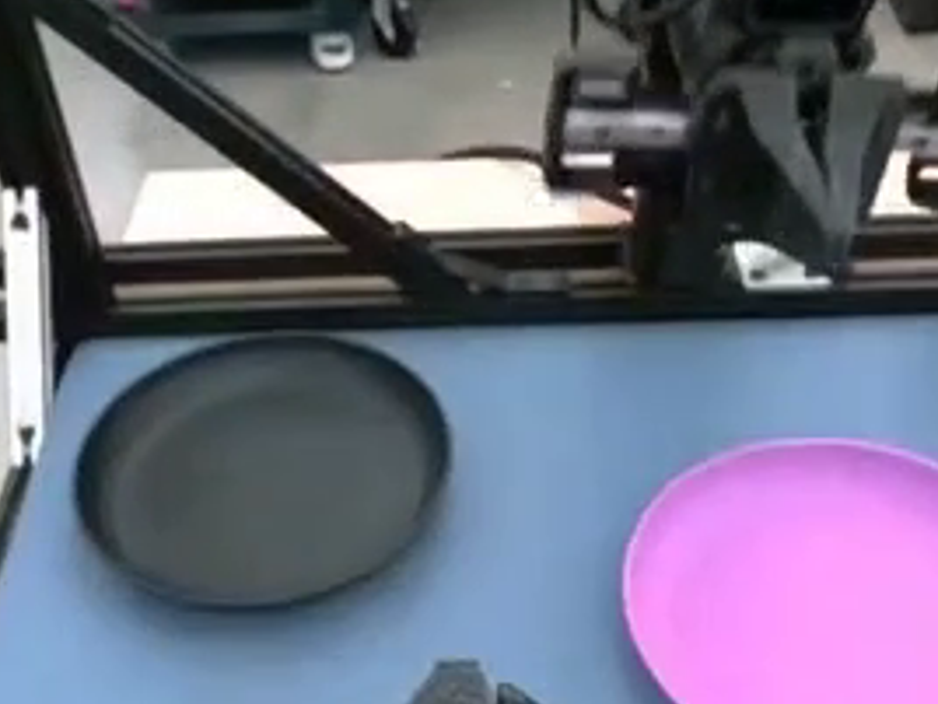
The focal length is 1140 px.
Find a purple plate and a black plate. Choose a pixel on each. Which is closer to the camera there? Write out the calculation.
Purple plate: pixel (866, 628), depth ≈ 49.4 cm
Black plate: pixel (267, 453), depth ≈ 60.5 cm
Comparison: 49.4 < 60.5
Answer: purple plate
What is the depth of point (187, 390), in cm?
63.2
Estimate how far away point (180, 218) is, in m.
0.760
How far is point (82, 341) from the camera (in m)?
0.684
